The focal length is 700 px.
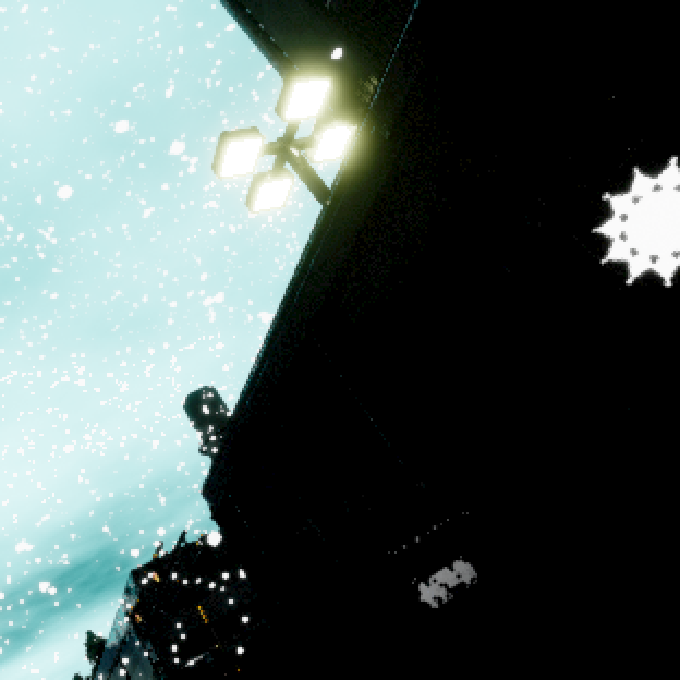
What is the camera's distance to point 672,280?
5.80 metres

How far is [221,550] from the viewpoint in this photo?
30316 millimetres

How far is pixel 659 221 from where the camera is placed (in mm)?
875

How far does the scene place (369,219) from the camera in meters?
3.83

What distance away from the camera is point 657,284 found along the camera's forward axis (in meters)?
5.90

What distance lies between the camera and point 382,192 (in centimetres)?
370

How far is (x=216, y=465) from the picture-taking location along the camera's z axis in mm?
6137

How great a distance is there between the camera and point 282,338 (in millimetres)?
4750

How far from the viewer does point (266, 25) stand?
12.0 m
